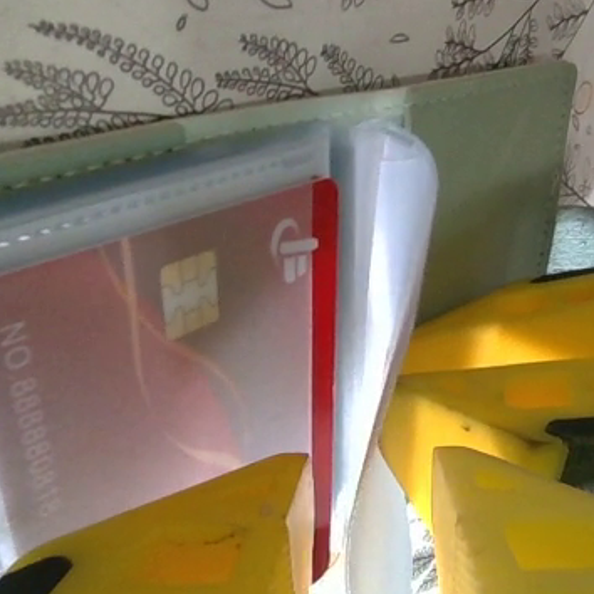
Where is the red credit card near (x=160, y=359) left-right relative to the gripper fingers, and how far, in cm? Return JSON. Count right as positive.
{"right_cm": -2.9}
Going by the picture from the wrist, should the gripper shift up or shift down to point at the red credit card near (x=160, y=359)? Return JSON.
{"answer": "up"}
